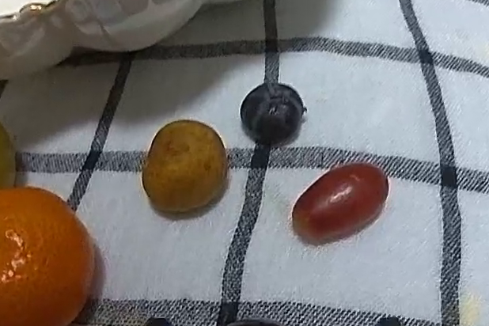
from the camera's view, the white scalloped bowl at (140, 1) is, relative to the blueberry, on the left.
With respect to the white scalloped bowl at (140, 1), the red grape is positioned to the right in the frame.
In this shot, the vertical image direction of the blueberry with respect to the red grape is up.
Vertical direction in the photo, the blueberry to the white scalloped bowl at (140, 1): up.
